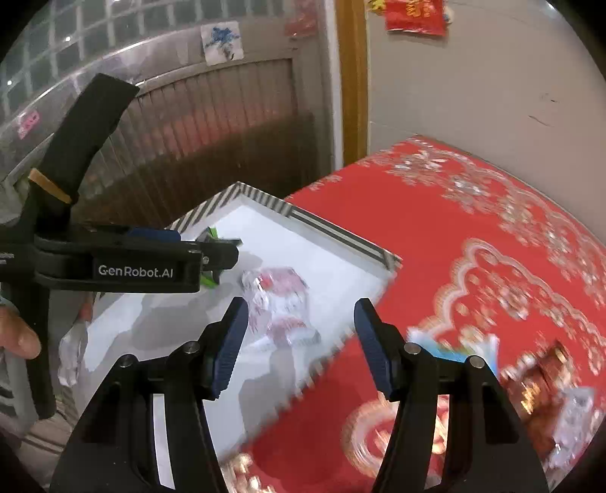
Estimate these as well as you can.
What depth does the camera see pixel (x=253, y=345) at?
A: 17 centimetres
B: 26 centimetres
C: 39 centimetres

A

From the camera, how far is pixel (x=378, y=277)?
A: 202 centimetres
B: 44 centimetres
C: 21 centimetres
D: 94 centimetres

C

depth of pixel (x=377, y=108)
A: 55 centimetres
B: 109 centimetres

A

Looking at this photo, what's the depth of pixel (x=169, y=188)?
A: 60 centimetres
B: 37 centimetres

B

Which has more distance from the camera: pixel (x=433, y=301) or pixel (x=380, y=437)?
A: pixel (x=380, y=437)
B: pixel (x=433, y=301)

B

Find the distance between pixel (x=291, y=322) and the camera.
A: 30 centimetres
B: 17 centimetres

B

